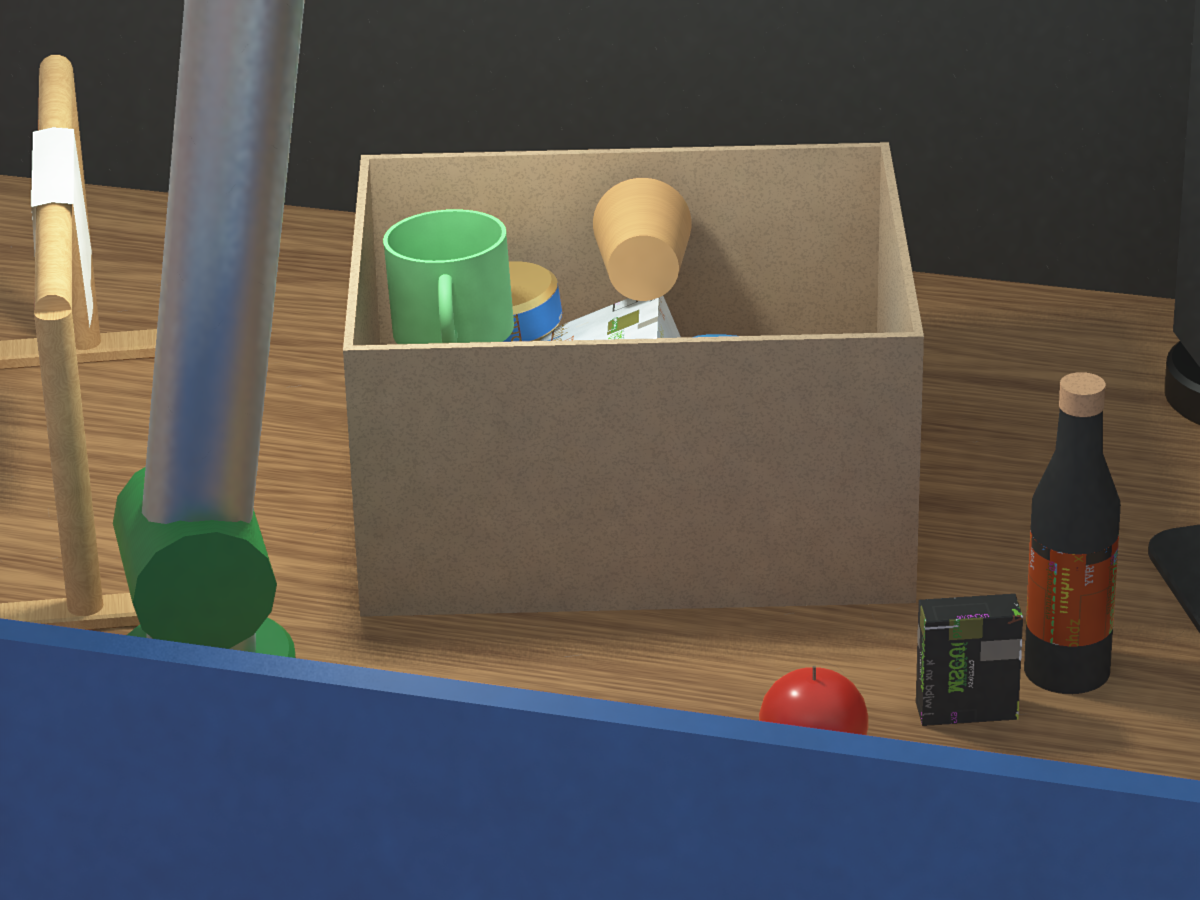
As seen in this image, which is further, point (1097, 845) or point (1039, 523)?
point (1039, 523)

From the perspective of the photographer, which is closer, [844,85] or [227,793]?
[227,793]

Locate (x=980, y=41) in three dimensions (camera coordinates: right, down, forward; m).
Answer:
(0.305, -0.328, 2.963)

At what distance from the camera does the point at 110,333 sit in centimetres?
299.8

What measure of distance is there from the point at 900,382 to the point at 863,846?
0.577 meters

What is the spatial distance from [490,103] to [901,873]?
1.204 m

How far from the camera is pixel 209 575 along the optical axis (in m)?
2.466

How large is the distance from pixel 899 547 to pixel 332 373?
55.3 cm

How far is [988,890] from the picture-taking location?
2.048m

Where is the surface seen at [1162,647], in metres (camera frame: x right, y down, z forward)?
(0.396, 0.139, 2.603)

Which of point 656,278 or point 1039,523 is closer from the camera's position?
point 1039,523

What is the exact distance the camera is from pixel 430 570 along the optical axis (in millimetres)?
2637

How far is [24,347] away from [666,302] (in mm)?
530

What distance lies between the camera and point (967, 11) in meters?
2.953

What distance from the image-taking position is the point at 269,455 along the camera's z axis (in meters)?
2.851

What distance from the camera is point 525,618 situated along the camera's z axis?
265.0cm

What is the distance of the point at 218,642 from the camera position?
249.5 centimetres
